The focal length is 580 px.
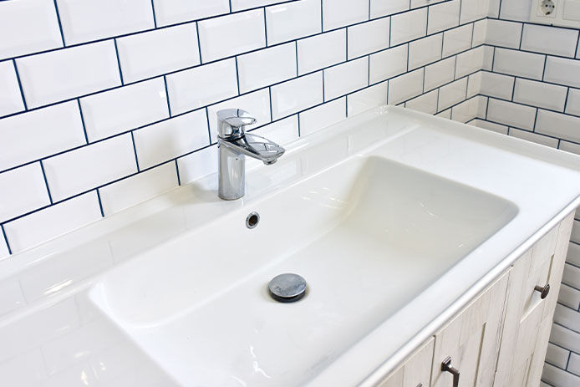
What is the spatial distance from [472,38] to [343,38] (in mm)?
487

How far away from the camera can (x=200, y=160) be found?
1.04 m

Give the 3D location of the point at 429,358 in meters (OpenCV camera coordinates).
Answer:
(0.20, 0.23, 0.80)

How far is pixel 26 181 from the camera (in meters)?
0.83

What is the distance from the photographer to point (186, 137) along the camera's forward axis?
100cm

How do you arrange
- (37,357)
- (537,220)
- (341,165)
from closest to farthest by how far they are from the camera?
1. (37,357)
2. (537,220)
3. (341,165)

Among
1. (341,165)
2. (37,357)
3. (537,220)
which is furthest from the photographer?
(341,165)

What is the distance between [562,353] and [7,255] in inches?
57.5

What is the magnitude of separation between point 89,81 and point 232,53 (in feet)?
0.89

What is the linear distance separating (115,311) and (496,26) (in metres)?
1.20

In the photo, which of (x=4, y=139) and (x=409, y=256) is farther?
(x=409, y=256)

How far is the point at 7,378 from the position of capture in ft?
2.18

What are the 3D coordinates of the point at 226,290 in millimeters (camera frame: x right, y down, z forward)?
(-108, 164, 973)

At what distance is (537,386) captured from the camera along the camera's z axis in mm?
1369

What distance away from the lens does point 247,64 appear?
1.04 m

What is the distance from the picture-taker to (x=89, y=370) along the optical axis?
672mm

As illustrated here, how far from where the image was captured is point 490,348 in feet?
3.26

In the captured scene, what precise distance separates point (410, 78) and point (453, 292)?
752 mm

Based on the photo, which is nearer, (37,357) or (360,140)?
(37,357)

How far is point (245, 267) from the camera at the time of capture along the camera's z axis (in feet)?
3.31

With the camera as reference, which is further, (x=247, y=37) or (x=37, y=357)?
(x=247, y=37)

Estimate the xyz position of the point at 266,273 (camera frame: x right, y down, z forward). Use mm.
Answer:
(-42, 142, 1019)

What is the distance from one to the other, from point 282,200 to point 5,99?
1.58 ft
